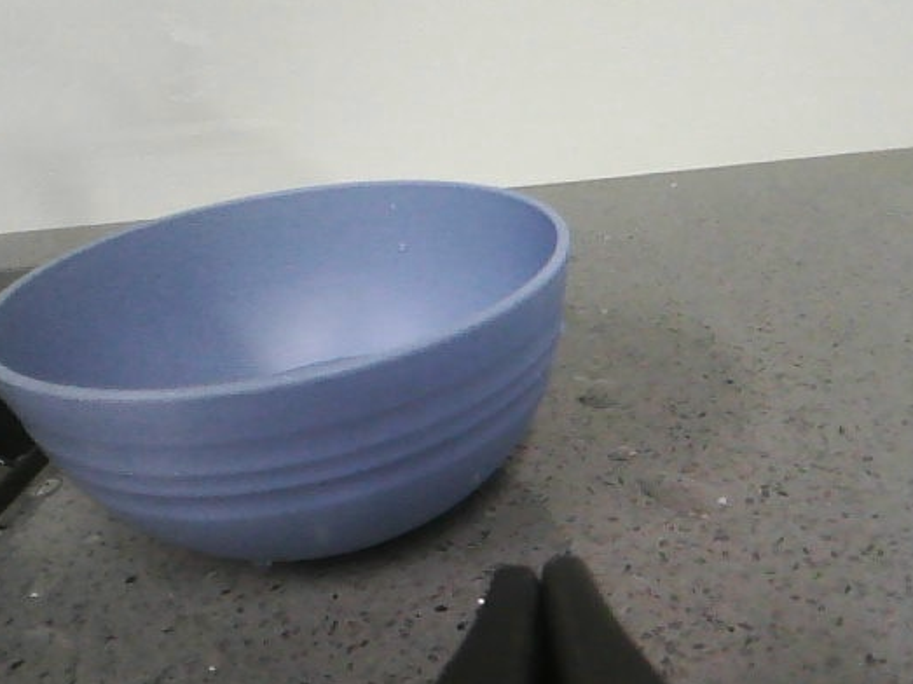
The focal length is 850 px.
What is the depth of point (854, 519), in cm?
22.8
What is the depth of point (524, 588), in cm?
10.3
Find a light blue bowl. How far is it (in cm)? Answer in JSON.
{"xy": [311, 421], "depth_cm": 16.9}
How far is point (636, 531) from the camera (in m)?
0.232
